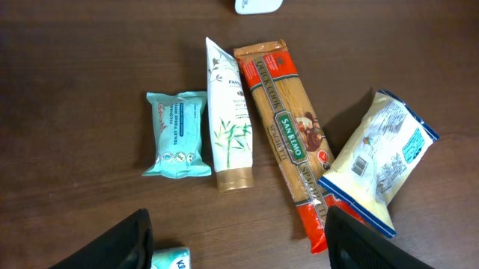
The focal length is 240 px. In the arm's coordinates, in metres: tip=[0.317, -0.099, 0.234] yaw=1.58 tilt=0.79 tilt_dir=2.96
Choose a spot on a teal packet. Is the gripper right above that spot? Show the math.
Teal packet: pixel (177, 110)
Where the gripper would land: (203, 216)
Gap right in the image ≈ -0.044 m
Gap up in the image ≈ 0.132 m
Image right, in the arm's axes = (cos(yaw), sin(yaw)) = (cos(1.58), sin(1.58)) = (-0.009, 1.000)
Image up, in the arm's axes = (-sin(yaw), cos(yaw)) = (-1.000, -0.009)
Move = gap right * image right + gap up * image up = -0.044 * (-0.009, 1.000) + 0.132 * (-1.000, -0.009) = (-0.132, -0.045) m
New position = tip + move = (0.317, -0.099) + (-0.132, -0.045) = (0.185, -0.144) m
Length of the move = sqrt((-0.132)^2 + (-0.045)^2) = 0.139 m
Lined up (within 0.02 m)? 0.139 >= 0.02, so no
